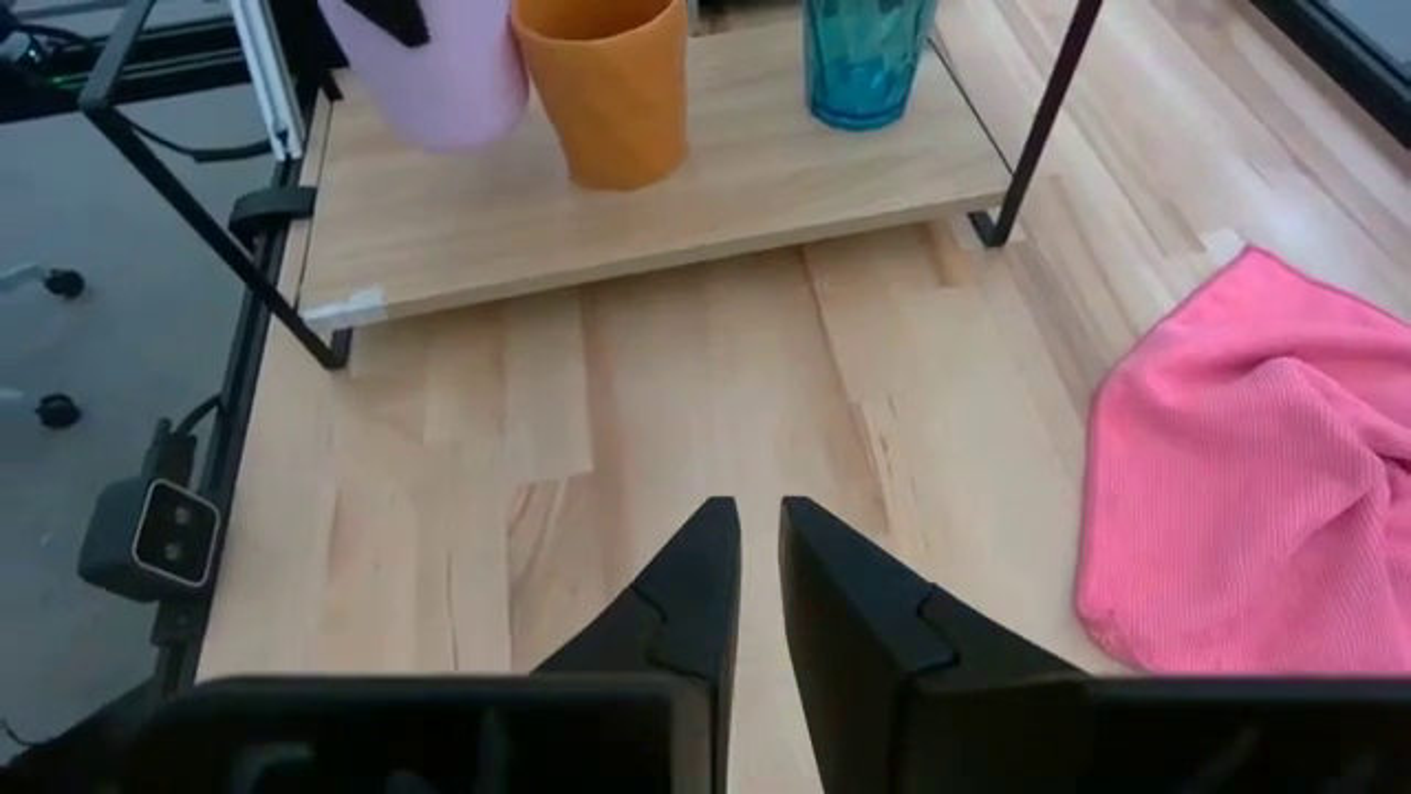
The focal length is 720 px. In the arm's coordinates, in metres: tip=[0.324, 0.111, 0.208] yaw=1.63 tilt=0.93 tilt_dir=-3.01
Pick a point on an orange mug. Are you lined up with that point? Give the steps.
Orange mug: at (600, 45)
Spot straight below the gripper: (771, 732)
Offset right in the picture ≈ -0.065 m
Offset up in the picture ≈ 0.272 m
Picture right, in the arm's axes = (cos(yaw), sin(yaw)) = (cos(1.63), sin(1.63)) = (-0.059, 0.998)
Picture up, in the arm's axes = (-sin(yaw), cos(yaw)) = (-0.998, -0.059)
Move = offset right × picture right + offset up × picture up = -0.065 × (-0.059, 0.998) + 0.272 × (-0.998, -0.059) = (-0.268, -0.081) m
Target = tip + move = (0.324, 0.111) + (-0.268, -0.081) = (0.056, 0.030) m
Length of the move = √((-0.268)² + (-0.081)²) = 0.280 m
Lined up (within 0.02 m)? 0.280 ≥ 0.02, so no
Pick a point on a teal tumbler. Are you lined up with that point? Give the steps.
Teal tumbler: at (865, 34)
Spot straight below the gripper: (771, 732)
Offset right in the picture ≈ 0.063 m
Offset up in the picture ≈ 0.311 m
Picture right, in the arm's axes = (cos(yaw), sin(yaw)) = (cos(1.63), sin(1.63)) = (-0.059, 0.998)
Picture up, in the arm's axes = (-sin(yaw), cos(yaw)) = (-0.998, -0.059)
Move = offset right × picture right + offset up × picture up = 0.063 × (-0.059, 0.998) + 0.311 × (-0.998, -0.059) = (-0.314, 0.045) m
Target = tip + move = (0.324, 0.111) + (-0.314, 0.045) = (0.010, 0.156) m
Length of the move = √((-0.314)² + 0.045²) = 0.317 m
Lined up (within 0.02 m)? 0.317 ≥ 0.02, so no
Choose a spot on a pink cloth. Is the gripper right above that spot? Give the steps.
Pink cloth: at (1246, 510)
Spot straight below the gripper: (771, 732)
Offset right in the picture ≈ 0.216 m
Offset up in the picture ≈ 0.087 m
Picture right, in the arm's axes = (cos(yaw), sin(yaw)) = (cos(1.63), sin(1.63)) = (-0.059, 0.998)
Picture up, in the arm's axes = (-sin(yaw), cos(yaw)) = (-0.998, -0.059)
Move = offset right × picture right + offset up × picture up = 0.216 × (-0.059, 0.998) + 0.087 × (-0.998, -0.059) = (-0.100, 0.210) m
Target = tip + move = (0.324, 0.111) + (-0.100, 0.210) = (0.224, 0.321) m
Length of the move = √((-0.100)² + 0.210²) = 0.233 m
Lined up (within 0.02 m)? 0.233 ≥ 0.02, so no
